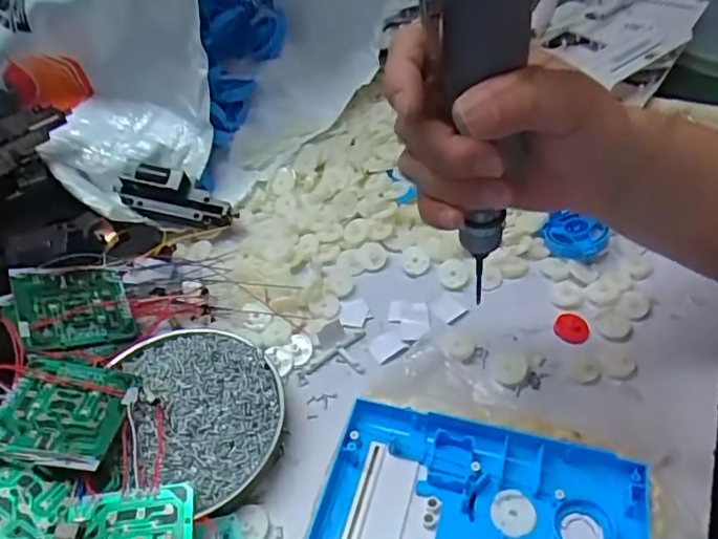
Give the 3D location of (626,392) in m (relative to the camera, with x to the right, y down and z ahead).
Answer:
(0.175, 0.081, 0.401)

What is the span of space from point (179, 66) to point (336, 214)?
18.0 cm

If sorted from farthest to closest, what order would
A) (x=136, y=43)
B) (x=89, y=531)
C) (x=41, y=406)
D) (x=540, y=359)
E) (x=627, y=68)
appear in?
1. (x=627, y=68)
2. (x=136, y=43)
3. (x=540, y=359)
4. (x=41, y=406)
5. (x=89, y=531)

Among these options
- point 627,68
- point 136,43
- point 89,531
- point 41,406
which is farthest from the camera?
point 627,68

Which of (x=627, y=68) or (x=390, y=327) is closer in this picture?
(x=390, y=327)

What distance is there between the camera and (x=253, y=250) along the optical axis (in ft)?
1.675

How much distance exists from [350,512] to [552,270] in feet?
0.812

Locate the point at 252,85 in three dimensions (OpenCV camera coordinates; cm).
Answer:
(-11.4, -19.5, 64.9)

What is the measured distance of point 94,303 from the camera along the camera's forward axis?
1.448 feet

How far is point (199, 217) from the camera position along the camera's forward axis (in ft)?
1.696

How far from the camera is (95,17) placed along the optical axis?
49.5 cm

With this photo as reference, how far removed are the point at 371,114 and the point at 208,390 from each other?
326 millimetres

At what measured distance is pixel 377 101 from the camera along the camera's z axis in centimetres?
61.2

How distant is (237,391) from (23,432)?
0.410 ft

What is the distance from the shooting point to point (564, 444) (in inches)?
13.21

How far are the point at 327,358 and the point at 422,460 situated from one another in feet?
0.381

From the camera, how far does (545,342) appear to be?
0.436 m

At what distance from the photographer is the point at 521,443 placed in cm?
34.0

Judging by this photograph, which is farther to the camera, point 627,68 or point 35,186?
point 627,68

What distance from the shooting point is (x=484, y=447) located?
343mm

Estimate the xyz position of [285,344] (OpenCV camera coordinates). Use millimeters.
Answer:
(-53, 54, 442)

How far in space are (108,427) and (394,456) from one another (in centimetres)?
17.2

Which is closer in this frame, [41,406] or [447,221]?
[447,221]
